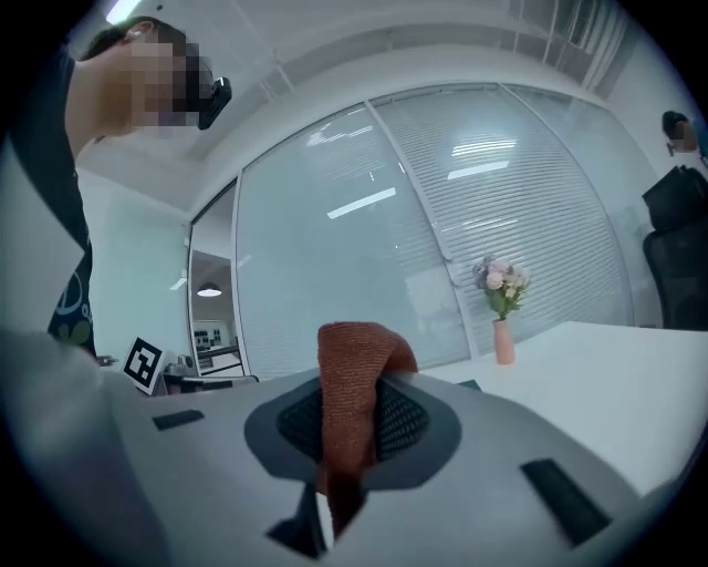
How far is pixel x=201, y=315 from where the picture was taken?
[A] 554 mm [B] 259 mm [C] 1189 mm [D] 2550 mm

[D] 2550 mm

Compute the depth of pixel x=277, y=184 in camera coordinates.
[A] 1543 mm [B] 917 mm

[B] 917 mm

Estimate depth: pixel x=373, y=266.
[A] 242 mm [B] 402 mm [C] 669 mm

[C] 669 mm

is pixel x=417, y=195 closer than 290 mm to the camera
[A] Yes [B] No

[B] No

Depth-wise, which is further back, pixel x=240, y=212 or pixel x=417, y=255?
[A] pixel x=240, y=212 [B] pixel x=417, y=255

[A] pixel x=240, y=212

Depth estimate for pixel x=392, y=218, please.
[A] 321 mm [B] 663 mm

[B] 663 mm

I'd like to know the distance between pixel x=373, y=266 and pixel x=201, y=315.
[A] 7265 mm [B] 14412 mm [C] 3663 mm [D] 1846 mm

[C] 3663 mm

